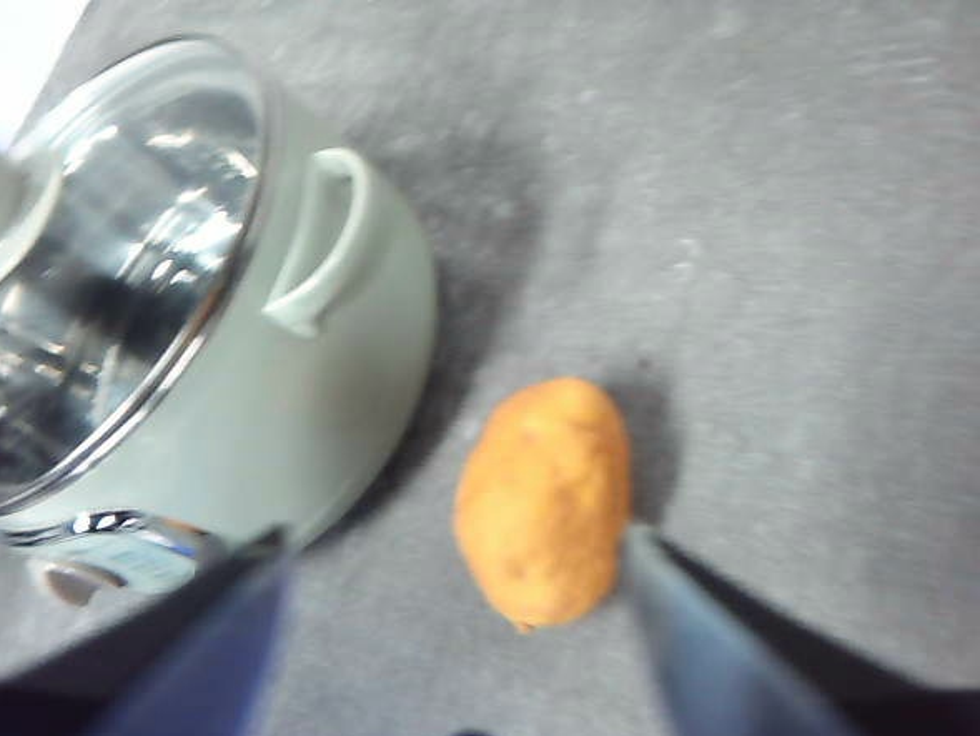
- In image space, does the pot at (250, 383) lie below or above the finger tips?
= above
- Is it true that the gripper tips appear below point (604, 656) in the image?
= no
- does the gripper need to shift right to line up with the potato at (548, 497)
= yes
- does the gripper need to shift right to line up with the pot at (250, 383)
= no
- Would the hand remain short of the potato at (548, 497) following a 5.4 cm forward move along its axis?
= yes
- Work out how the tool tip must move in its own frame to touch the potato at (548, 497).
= right 3.1 cm, down 5.6 cm and forward 11.9 cm
